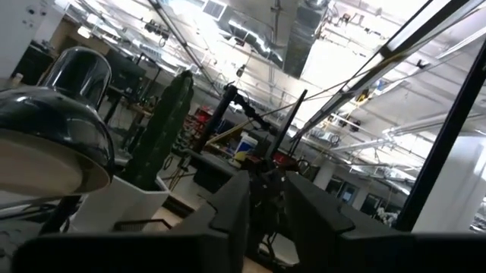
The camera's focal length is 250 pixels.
Question: If a torch held at the camera lights two identical objects, which ends up lit more weakly, the cactus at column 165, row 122 or the desk lamp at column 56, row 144?
Answer: The cactus.

Question: To stretch a string straight from the camera to one object, which needs the shorter string, the cactus or the desk lamp?
Answer: The desk lamp.

Question: Does hugging the right side of the frame give less or more clearance from the cactus than hugging the left side?
Answer: More.

Question: If the wrist turned the camera toward the cactus, would it be turning right or left?
Answer: Left.

Question: Is the gripper's left side, from the camera's view, the side facing the desk lamp?
Answer: Yes.

Question: Which way should the gripper drift, left or right, to bump into the desk lamp?
Answer: Left.

